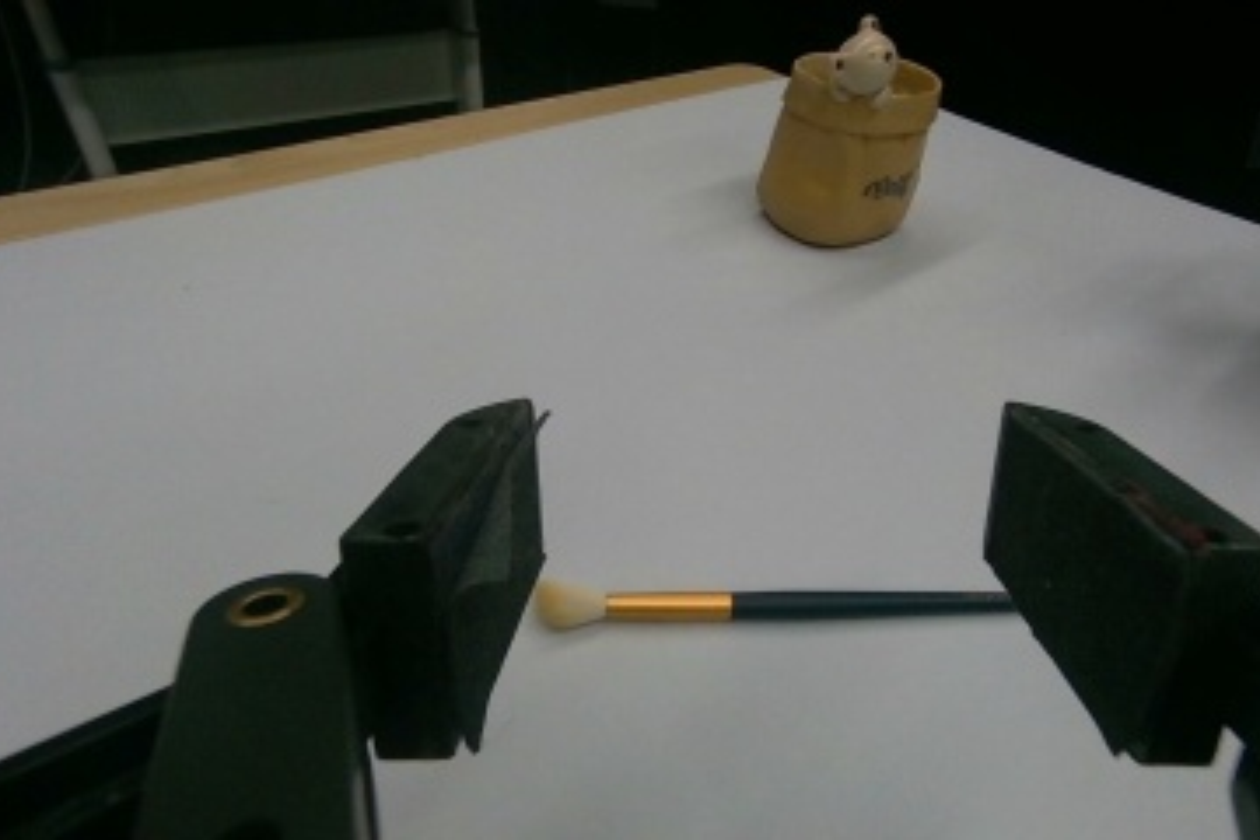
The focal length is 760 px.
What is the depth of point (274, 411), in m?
0.266
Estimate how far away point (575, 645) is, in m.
0.209
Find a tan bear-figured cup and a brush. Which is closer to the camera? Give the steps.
Tan bear-figured cup: pixel (838, 173), depth ≈ 37.1 cm
Brush: pixel (572, 603), depth ≈ 21.1 cm
Comparison: 21.1 < 37.1
Closer: brush
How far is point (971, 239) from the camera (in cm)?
42.9
